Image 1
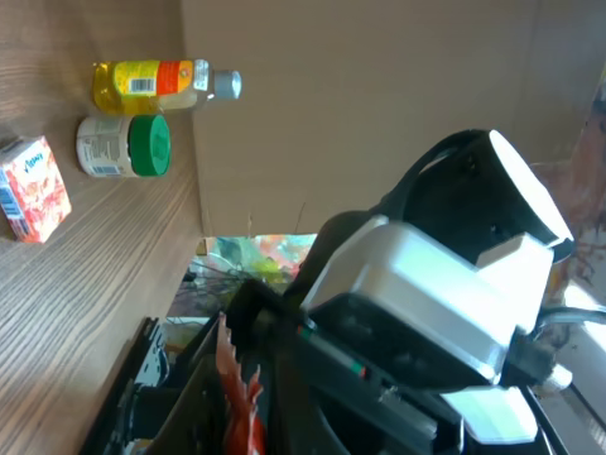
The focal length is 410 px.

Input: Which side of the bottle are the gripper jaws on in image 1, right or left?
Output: right
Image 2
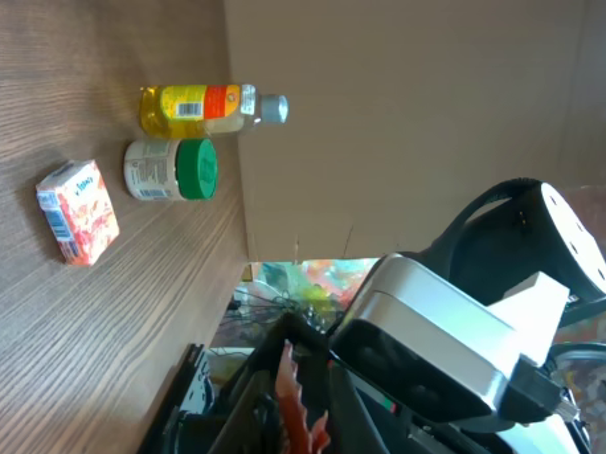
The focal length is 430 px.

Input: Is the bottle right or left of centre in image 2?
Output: left
